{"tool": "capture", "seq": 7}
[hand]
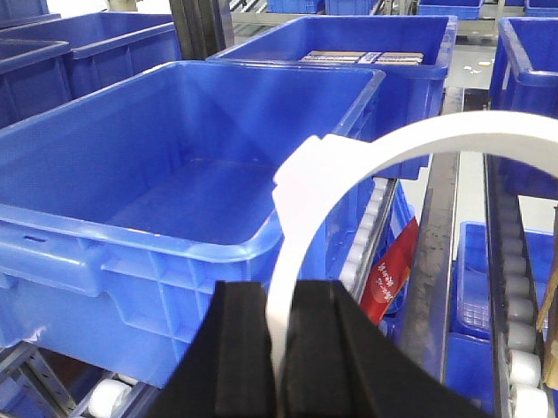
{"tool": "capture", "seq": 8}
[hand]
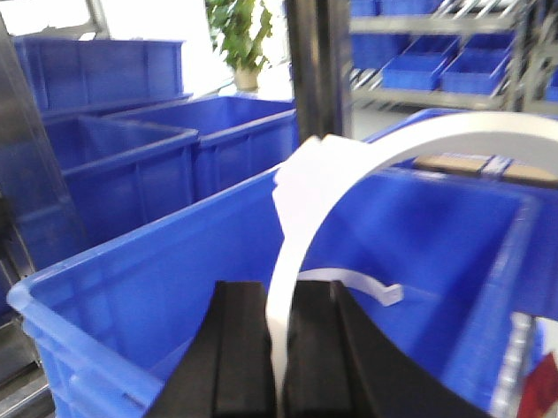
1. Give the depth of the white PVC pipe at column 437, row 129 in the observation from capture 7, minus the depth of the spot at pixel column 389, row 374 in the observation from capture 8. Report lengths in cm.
3.2
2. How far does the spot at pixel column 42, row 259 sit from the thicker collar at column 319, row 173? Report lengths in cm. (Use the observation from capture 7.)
23.8
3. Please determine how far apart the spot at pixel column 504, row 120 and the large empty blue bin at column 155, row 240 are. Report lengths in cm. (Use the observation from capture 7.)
20.4
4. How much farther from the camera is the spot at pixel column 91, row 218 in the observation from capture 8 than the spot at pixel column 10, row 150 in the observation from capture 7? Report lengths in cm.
21.8
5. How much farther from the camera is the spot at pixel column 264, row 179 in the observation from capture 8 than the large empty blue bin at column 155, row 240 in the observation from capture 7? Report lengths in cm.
33.5
